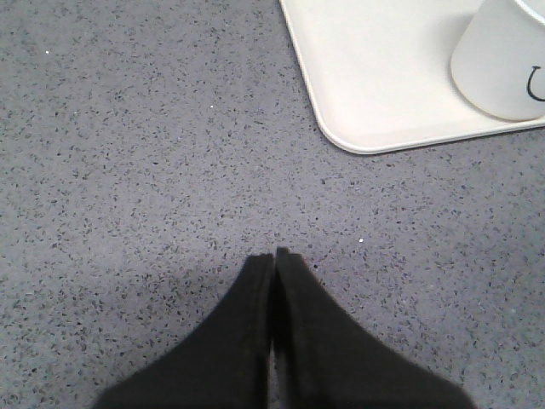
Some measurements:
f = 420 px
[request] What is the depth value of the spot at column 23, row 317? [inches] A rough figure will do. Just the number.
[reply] 9
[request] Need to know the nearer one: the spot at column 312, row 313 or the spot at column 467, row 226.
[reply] spot at column 312, row 313
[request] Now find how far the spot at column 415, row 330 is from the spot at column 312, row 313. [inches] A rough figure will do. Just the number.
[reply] 8
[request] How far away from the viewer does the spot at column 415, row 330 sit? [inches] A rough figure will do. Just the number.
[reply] 10
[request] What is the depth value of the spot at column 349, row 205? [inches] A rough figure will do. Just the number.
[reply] 11
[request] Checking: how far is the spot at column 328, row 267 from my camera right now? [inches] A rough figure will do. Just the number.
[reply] 10
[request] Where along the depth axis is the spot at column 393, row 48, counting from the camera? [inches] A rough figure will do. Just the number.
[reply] 14
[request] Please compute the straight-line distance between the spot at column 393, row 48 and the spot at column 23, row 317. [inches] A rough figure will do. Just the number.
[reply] 13
